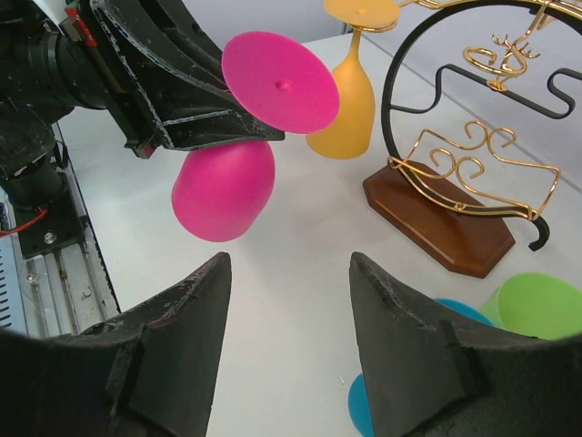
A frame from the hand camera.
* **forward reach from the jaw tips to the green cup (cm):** 4.7
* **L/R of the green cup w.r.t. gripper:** right
